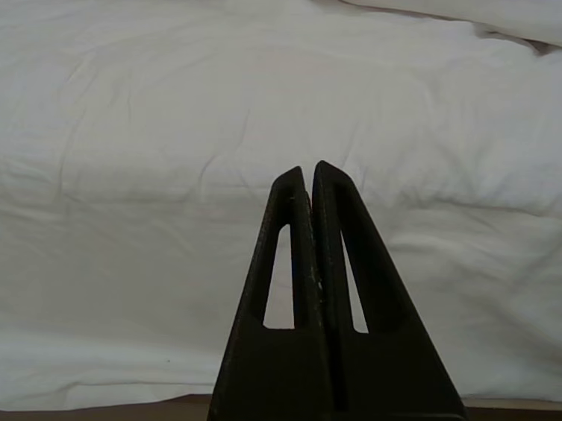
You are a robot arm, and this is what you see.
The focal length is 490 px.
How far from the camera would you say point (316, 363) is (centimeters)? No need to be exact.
~8 cm

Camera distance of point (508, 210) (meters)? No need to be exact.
~0.37 m

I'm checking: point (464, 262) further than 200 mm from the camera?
Yep

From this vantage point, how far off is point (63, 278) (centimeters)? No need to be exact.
~42 cm

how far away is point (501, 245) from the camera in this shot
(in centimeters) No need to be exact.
~38 cm

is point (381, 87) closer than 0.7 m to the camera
Yep

